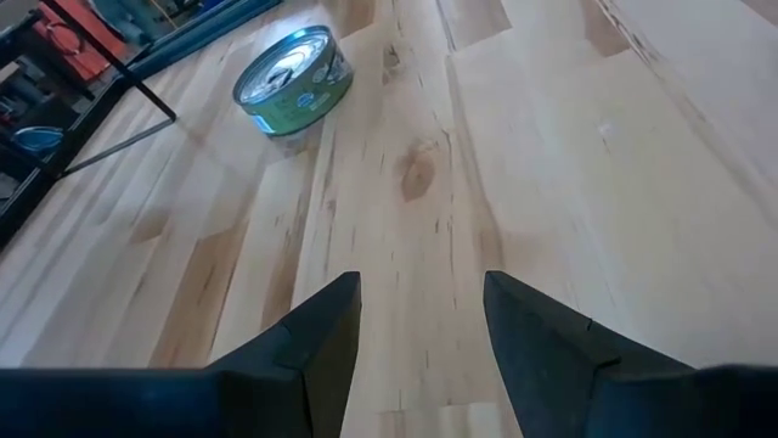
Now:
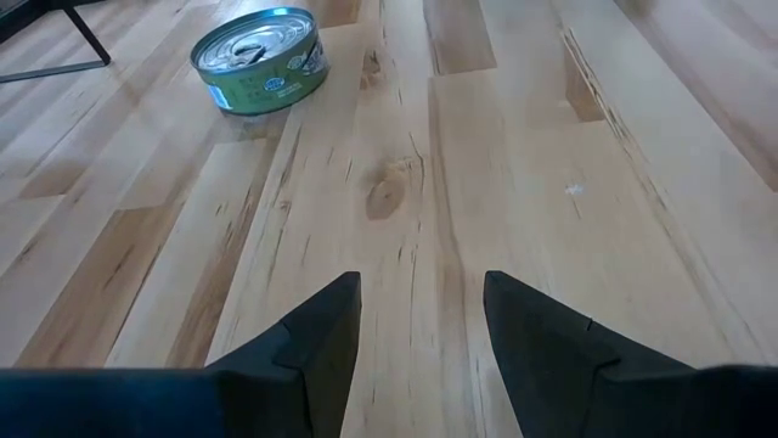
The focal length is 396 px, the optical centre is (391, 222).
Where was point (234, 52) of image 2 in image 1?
[267, 81]
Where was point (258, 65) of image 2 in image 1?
[287, 86]
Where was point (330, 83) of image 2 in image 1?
[355, 86]
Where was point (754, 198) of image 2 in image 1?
out of view
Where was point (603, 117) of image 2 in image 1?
[628, 46]
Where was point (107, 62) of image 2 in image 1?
[174, 119]
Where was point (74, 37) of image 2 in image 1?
[149, 104]
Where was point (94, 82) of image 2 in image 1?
[167, 138]
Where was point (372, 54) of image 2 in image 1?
[390, 48]
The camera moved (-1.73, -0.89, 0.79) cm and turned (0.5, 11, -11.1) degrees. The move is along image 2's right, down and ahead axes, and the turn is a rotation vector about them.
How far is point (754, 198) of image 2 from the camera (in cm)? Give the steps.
Match in image 1: out of view, so can't triangulate
Estimated depth ≈ 15.1 cm
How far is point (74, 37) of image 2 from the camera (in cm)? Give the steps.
Match in image 1: (149, 104)
Lens distortion: small
Corrected for the turn = (149, 104) rotated by (-0.5, -11, 11.1) degrees = (64, 32)
Shift in x = 64 - 74 = -10 px
Pixels from centre = 64 - 391 = -327 px
Depth = (focal length · move right - pixels from centre · move ahead) / shift = (396 · (-1.73) - (-327) · 0.79) / (-10) = (-685.08 - (-258.33)) / (-10) = -426.75 / (-10) = 42.7 cm
